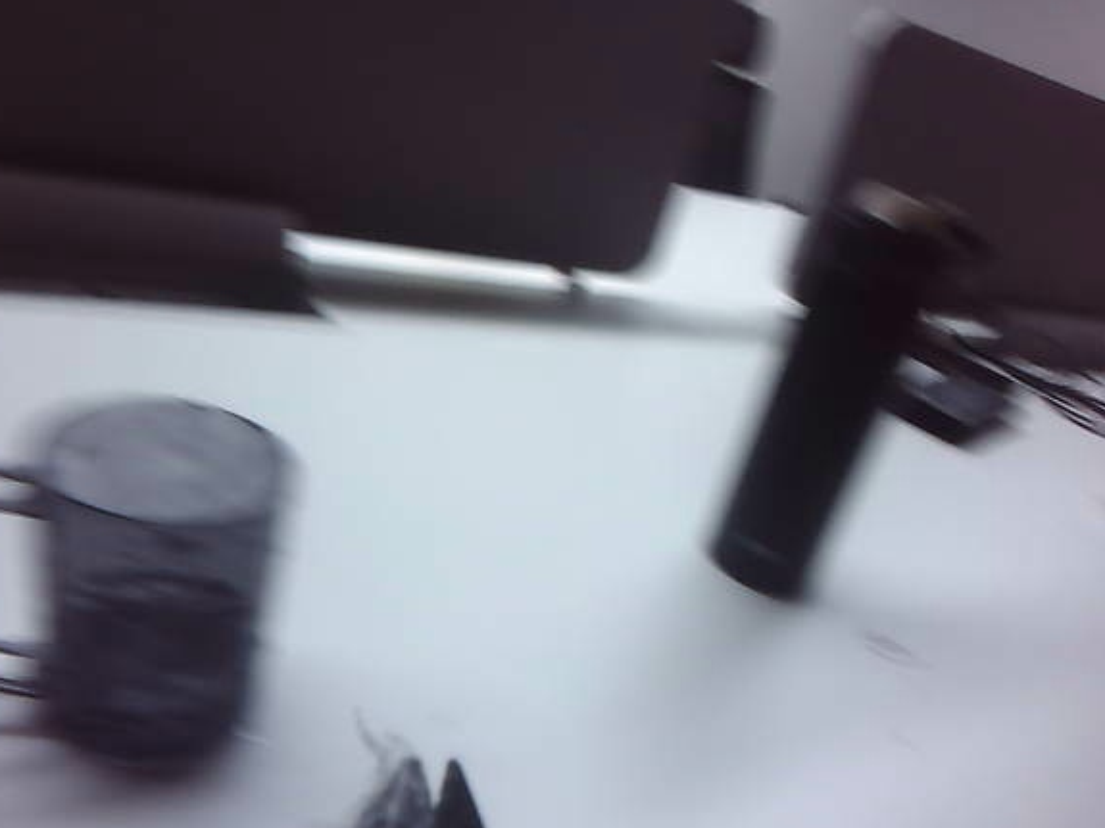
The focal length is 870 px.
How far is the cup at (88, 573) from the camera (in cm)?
28.5
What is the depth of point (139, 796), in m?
0.276
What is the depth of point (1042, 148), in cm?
109.9
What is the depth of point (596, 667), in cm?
39.1
